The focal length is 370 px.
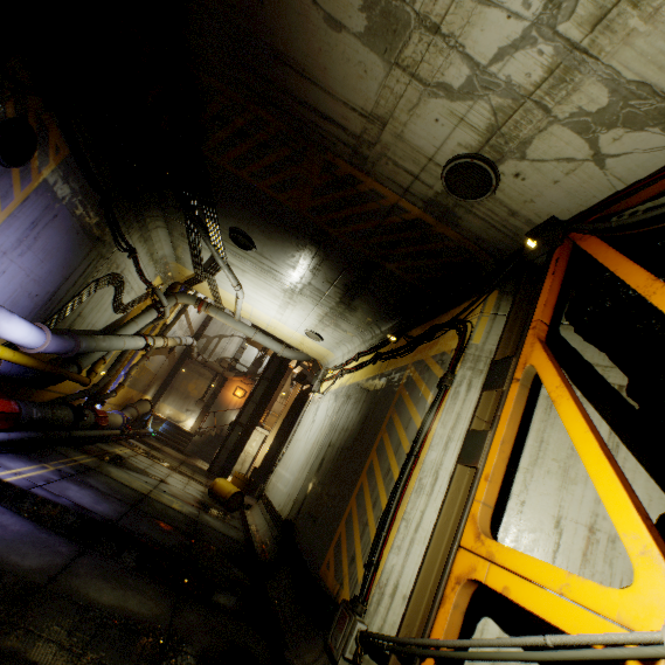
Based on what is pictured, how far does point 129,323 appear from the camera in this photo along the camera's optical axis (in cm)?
1355

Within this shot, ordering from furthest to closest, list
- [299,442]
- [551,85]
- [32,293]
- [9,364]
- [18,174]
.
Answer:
1. [299,442]
2. [32,293]
3. [9,364]
4. [18,174]
5. [551,85]

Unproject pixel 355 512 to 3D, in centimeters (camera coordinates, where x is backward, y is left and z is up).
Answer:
(-670, -41, -324)

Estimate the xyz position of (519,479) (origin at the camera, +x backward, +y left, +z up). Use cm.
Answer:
(-495, -244, -193)

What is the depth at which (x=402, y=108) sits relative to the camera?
5234mm

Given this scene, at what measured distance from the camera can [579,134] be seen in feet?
15.0

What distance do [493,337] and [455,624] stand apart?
3.98 meters

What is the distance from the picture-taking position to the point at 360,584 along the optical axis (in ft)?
17.5

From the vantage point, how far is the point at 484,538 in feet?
12.6

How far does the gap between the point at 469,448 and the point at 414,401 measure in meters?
2.27

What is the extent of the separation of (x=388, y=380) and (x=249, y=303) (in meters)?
8.30

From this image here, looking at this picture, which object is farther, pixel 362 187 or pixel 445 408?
pixel 362 187

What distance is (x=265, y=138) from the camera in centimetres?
686

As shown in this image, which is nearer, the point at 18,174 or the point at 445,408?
the point at 445,408

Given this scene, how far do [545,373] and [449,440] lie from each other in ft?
5.93

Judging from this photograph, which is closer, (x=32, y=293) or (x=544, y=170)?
(x=544, y=170)

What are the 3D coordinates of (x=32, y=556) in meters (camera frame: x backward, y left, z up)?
(-4.42, 3.69, -2.76)

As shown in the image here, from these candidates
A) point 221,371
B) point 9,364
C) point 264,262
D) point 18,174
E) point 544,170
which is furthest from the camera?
point 221,371

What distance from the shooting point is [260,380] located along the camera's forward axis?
2225cm

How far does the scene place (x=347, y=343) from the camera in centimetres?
1408

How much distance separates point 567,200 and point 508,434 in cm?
338

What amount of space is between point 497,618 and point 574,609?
6.60 ft

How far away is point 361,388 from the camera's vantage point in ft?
34.5
